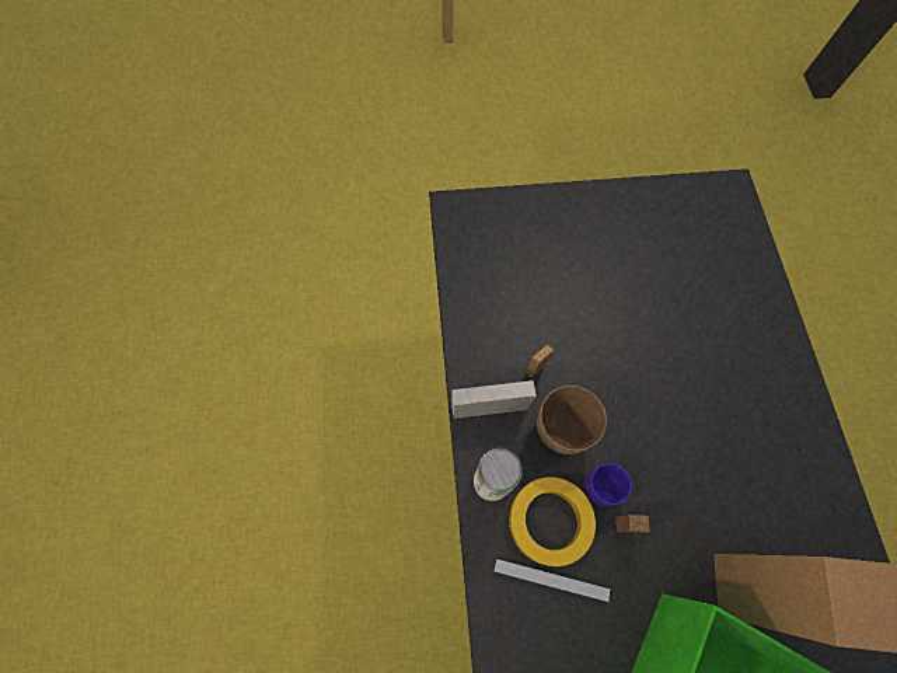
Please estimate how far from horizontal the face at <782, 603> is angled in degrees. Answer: 90°
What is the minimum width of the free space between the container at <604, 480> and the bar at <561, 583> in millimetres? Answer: 103 millimeters
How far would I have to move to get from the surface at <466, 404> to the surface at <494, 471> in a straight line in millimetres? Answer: 115 millimeters
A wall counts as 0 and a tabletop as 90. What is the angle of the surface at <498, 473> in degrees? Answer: 90°
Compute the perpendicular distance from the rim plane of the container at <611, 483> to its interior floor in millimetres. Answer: 43 millimeters
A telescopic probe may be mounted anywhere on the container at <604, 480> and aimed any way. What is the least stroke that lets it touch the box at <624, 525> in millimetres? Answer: 16 millimeters
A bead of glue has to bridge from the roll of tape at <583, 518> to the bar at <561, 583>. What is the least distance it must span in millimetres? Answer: 9 millimeters
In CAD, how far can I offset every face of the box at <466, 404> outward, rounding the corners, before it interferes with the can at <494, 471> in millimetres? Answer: 72 millimeters
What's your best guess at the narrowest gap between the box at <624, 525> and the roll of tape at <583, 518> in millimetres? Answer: 35 millimeters
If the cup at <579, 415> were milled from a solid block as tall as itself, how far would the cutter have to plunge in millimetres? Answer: 85 millimeters
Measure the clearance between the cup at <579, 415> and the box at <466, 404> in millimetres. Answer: 13 millimeters
